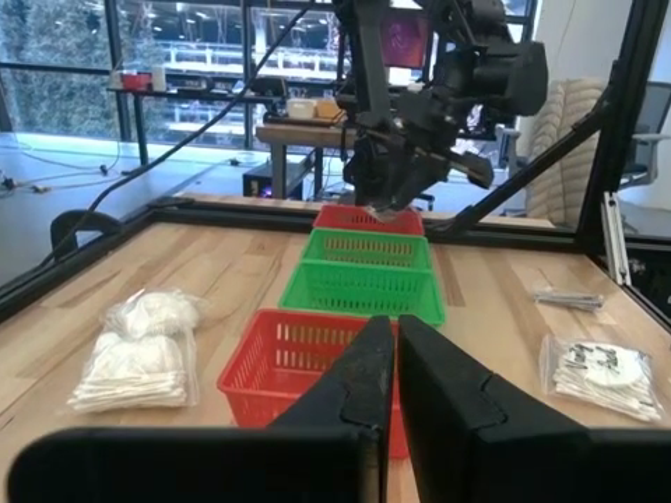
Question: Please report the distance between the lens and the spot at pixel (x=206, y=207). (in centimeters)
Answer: It's roughly 81.7 cm from the lens.

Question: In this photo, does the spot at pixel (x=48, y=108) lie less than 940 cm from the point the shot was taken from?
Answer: yes

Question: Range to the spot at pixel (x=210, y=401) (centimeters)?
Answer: It's roughly 37.5 cm from the lens.

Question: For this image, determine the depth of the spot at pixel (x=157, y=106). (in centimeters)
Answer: The camera is 428.3 cm from the spot at pixel (x=157, y=106).

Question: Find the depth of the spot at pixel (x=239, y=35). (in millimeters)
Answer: Roughly 3890 mm.

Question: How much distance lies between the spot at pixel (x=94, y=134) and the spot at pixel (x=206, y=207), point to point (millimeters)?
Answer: Roughly 4258 mm.

